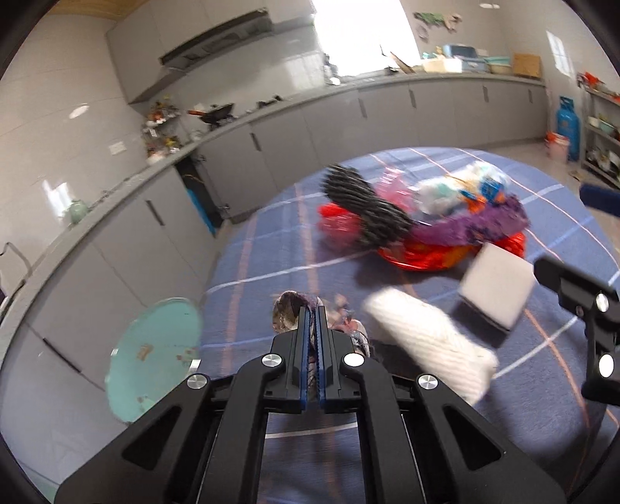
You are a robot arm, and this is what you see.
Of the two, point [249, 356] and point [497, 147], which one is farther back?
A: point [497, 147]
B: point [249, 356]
A
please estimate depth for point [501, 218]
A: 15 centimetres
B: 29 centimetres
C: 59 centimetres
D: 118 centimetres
A
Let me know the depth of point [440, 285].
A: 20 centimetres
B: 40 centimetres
A
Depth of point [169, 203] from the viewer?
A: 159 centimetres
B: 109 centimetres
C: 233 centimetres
B
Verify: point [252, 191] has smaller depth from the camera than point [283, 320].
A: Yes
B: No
B
